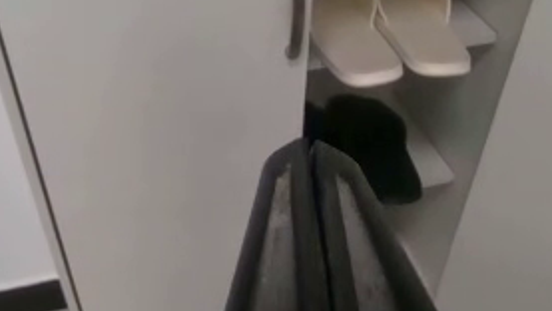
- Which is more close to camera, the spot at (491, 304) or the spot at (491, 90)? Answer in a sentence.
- Comparing how far the spot at (491, 304) and the spot at (491, 90) are from the camera, the nearer is the spot at (491, 90).
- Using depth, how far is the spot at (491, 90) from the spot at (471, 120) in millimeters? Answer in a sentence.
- Measured point to point, the spot at (491, 90) and the spot at (471, 120) are 64 millimeters apart.
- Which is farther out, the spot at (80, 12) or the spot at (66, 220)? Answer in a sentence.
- Of the spot at (80, 12) and the spot at (66, 220), the one farther from the camera is the spot at (66, 220).
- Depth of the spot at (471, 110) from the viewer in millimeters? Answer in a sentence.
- The camera is separated from the spot at (471, 110) by 779 millimeters.
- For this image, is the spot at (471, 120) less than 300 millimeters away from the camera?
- Nope.
